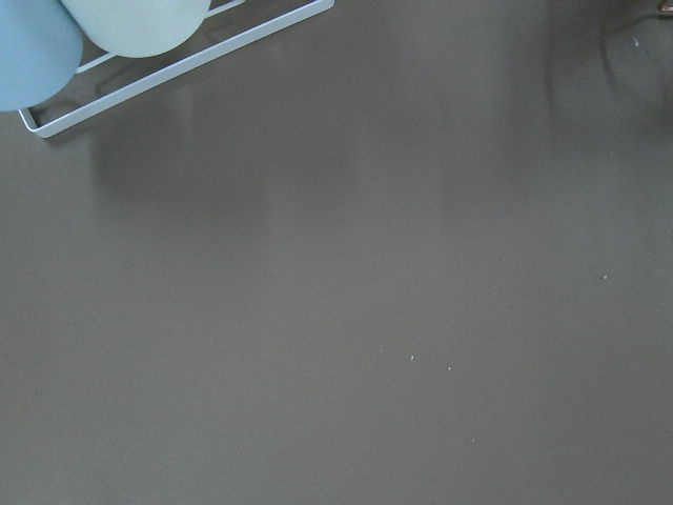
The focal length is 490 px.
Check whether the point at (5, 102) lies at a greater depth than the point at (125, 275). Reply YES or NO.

NO

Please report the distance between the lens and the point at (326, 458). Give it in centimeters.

33.3cm

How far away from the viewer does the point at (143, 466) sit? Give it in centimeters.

32.6cm

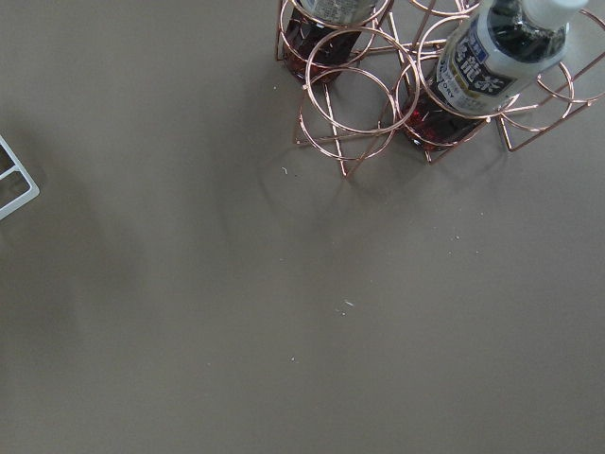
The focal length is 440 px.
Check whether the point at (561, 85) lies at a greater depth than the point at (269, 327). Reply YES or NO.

YES

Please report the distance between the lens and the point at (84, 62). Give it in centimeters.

42.6cm

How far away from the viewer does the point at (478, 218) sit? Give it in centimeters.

44.1cm

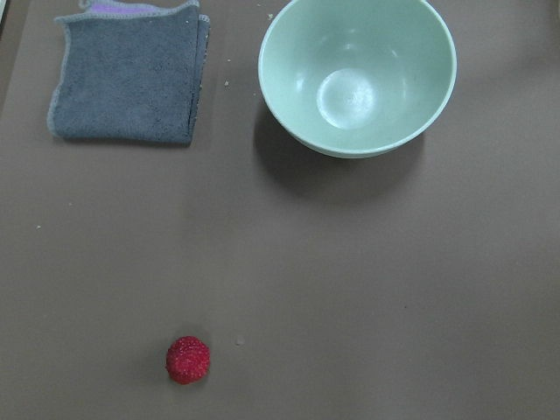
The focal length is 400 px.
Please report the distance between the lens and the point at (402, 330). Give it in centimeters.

29.2cm

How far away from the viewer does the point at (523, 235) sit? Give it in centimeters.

29.7cm

